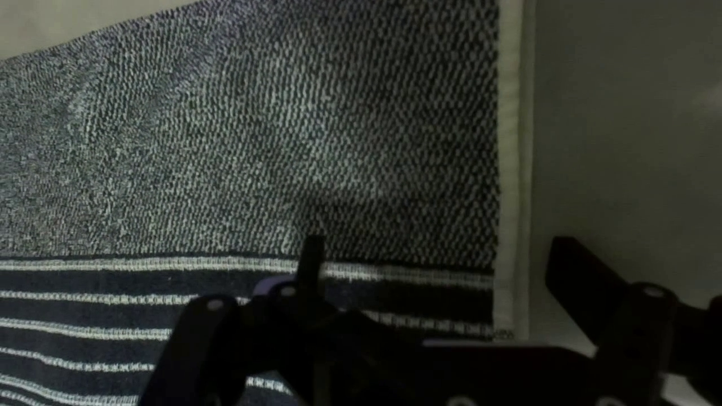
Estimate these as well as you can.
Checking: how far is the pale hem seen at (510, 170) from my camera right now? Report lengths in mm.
About 153 mm.
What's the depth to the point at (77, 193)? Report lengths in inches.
Roughly 9.5 in.
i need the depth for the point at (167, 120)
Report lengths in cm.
20.7 cm or so.
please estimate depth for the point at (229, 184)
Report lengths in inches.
I'd say 7.8 in.
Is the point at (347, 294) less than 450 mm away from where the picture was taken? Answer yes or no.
Yes.
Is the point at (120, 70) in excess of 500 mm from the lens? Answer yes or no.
No.
